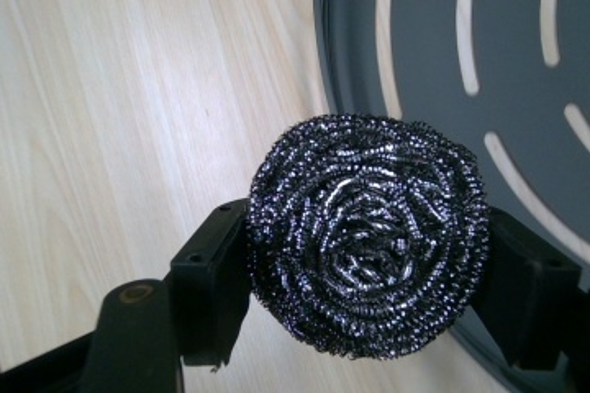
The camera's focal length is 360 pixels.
breadth of the round steel-wool scourer: 0.045 m
measured depth of the round steel-wool scourer: 0.064 m
